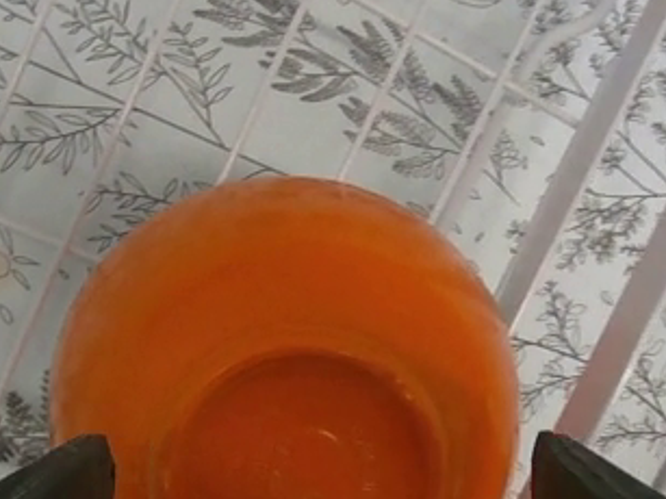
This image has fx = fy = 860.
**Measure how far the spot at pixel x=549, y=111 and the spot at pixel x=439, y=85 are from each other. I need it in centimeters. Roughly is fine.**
about 4 cm

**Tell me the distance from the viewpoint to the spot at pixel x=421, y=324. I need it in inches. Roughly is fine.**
about 7 in

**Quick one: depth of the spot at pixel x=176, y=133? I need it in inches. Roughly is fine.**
about 10 in

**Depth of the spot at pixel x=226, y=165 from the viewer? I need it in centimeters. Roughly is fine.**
about 25 cm

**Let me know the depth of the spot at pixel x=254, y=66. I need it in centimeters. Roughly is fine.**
about 25 cm

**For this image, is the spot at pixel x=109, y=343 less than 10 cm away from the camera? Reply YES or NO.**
NO

